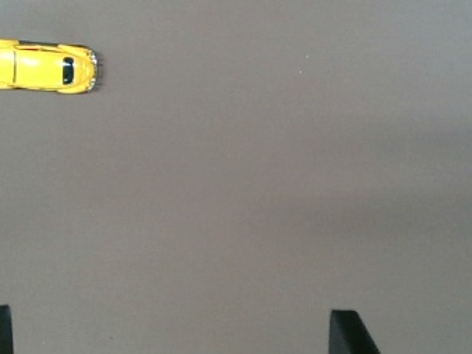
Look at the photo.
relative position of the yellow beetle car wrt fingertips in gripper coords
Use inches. Left 6.7 in, then up 3.0 in, then forward 13.6 in.
